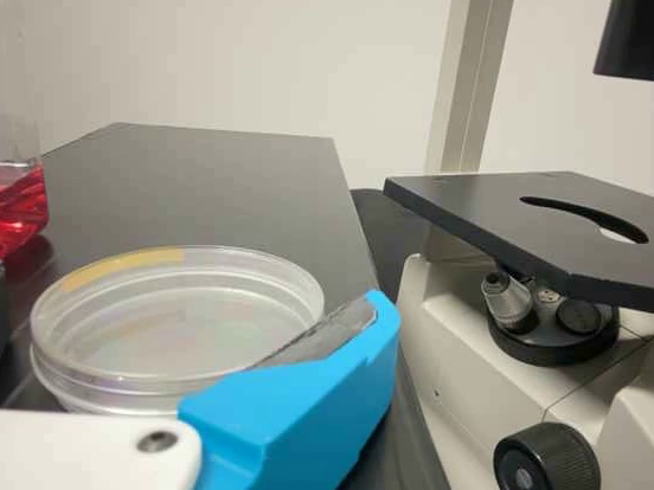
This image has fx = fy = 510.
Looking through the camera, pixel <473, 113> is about 28 centimeters away.
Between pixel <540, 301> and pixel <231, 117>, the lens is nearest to pixel <540, 301>.
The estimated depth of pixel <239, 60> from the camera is 71 centimeters.
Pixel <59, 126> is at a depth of 74 centimeters.
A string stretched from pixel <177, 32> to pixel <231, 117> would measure 12 centimeters.
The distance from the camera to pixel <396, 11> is 69 centimeters.
